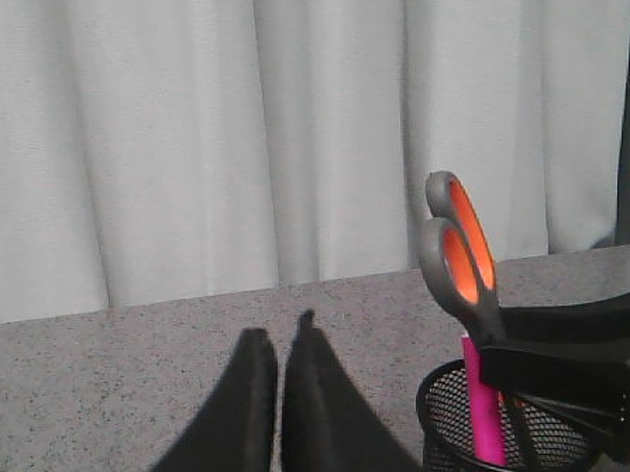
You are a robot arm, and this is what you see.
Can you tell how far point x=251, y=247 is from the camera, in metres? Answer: 0.641
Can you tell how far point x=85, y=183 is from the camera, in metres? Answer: 0.591
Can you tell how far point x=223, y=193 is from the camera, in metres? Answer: 0.605
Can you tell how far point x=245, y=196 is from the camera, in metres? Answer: 0.615
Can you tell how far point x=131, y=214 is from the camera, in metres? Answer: 0.626
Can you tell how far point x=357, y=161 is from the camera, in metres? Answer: 0.633
